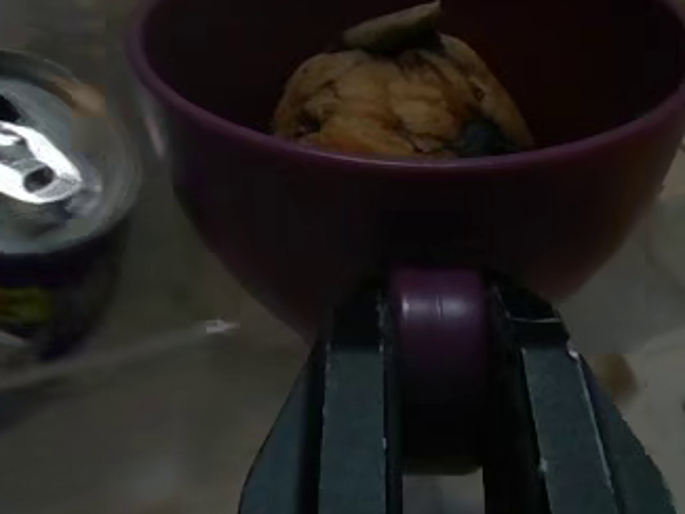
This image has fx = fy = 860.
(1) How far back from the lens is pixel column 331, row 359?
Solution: 8.4cm
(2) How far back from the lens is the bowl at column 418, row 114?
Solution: 16.6cm
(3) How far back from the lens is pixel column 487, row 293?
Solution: 10.3cm
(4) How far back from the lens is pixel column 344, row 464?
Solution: 7.3cm
